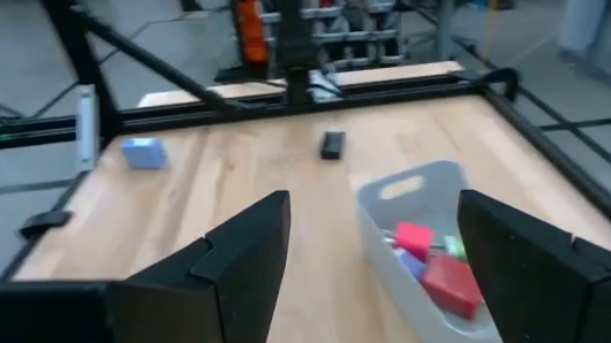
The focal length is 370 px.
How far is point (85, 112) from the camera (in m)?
0.647
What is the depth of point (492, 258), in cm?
8.6
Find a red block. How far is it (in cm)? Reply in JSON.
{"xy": [413, 236], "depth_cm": 41.0}
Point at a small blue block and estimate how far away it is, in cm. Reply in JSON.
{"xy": [144, 152], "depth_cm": 59.7}
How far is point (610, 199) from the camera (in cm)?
46.0
